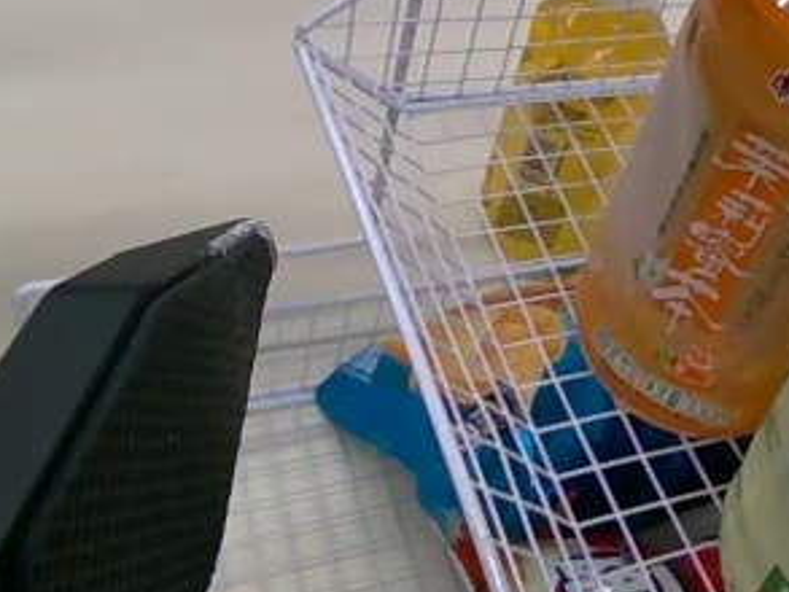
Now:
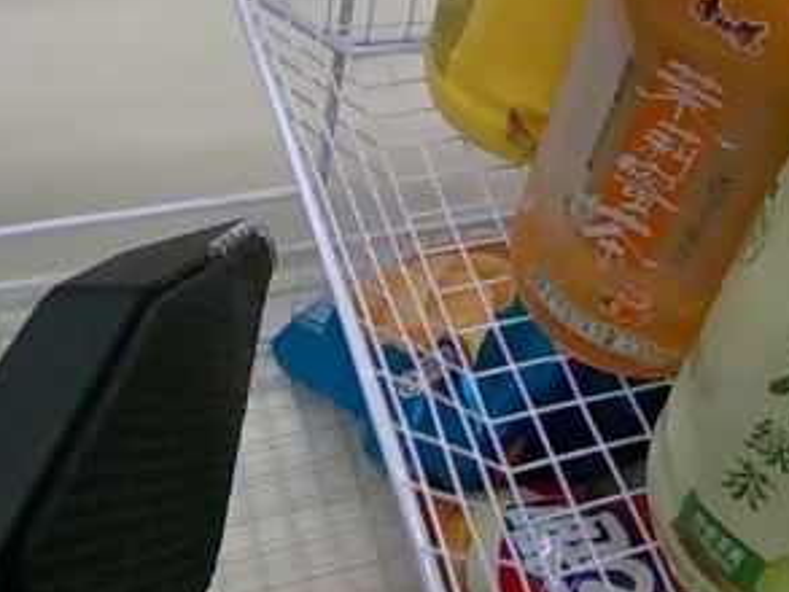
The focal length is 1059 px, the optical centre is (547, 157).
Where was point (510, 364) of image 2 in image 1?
[572, 419]
